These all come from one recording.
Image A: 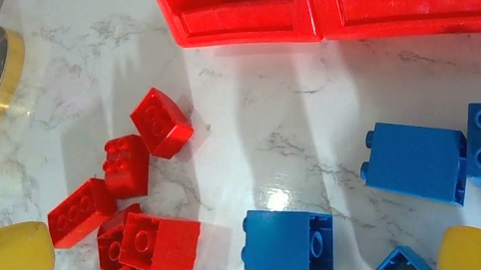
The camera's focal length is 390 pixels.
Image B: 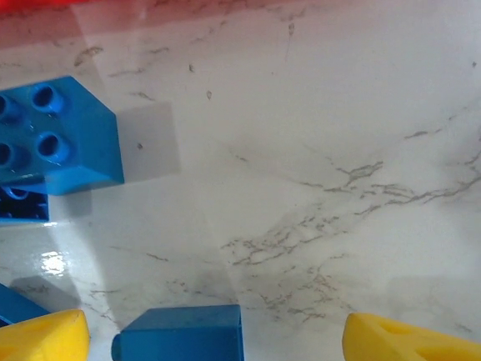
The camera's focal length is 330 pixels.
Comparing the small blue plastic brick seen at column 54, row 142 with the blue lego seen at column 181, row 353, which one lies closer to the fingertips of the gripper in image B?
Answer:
the blue lego
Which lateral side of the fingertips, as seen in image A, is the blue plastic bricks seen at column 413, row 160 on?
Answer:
right
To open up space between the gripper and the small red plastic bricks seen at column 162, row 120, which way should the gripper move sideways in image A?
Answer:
right
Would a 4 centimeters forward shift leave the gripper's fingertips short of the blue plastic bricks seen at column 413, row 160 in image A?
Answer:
yep
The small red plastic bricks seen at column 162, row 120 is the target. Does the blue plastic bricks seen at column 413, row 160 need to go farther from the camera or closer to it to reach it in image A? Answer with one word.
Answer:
farther
